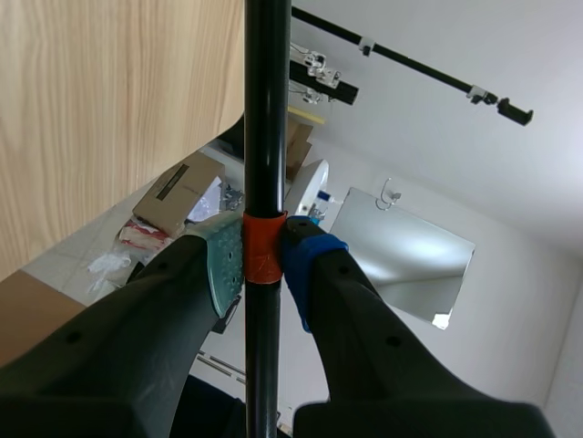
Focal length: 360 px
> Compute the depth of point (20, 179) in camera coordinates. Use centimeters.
~20.1 centimeters
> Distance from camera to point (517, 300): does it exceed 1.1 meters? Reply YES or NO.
YES
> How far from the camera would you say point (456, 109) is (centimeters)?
~166.1 centimeters
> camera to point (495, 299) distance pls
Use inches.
~88.4 inches
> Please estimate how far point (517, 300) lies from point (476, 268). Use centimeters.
~31.4 centimeters
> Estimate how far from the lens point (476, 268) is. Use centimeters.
~228.9 centimeters
